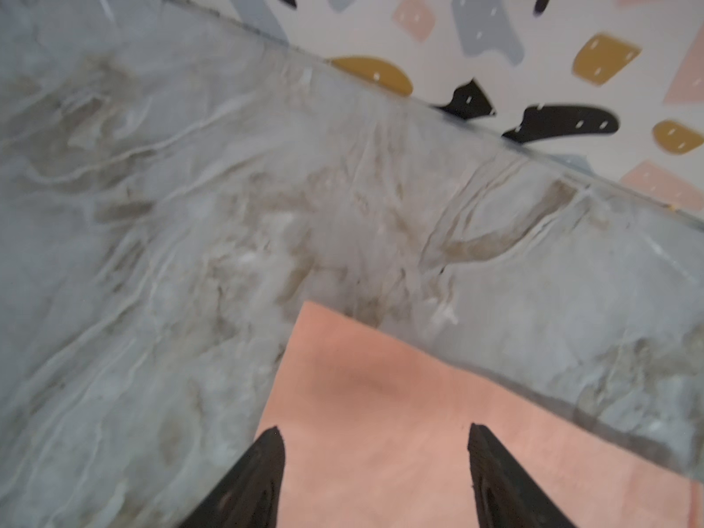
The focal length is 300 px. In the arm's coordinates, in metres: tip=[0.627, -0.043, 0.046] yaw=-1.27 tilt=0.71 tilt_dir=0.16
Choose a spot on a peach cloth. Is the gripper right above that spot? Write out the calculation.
Peach cloth: at (372, 411)
Spot straight below the gripper: (365, 424)
Offset right in the picture ≈ 0.002 m
Offset up in the picture ≈ 0.004 m
Picture right, in the arm's axes = (cos(yaw), sin(yaw)) = (cos(-1.27), sin(-1.27)) = (0.296, -0.955)
Picture up, in the arm's axes = (-sin(yaw), cos(yaw)) = (0.955, 0.296)
Move = offset right × picture right + offset up × picture up = 0.002 × (0.296, -0.955) + 0.004 × (0.955, 0.296) = (0.004, -0.001) m
New position = tip + move = (0.627, -0.043) + (0.004, -0.001) = (0.631, -0.044) m
Distance to move = √(0.004² + (-0.001)²) = 0.004 m
Lined up (within 0.02 m)? 0.004 < 0.02, so yes
